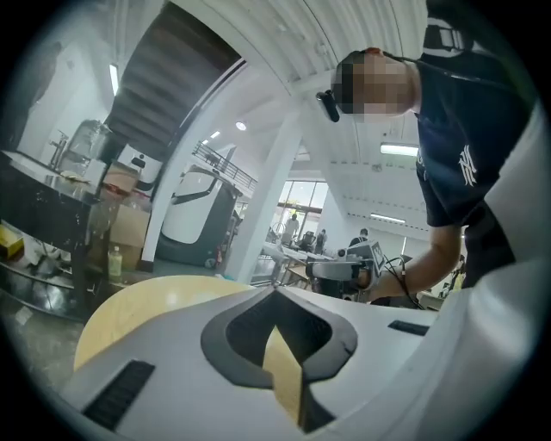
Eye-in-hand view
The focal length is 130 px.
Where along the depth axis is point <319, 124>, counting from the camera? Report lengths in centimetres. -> 181.0 cm
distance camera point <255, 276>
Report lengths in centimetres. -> 171.9 cm
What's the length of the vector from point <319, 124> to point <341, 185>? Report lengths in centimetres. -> 208.6 cm
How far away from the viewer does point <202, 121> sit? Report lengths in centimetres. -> 84.3 cm
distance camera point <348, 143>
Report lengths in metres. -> 1.954 m
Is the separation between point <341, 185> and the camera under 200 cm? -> No
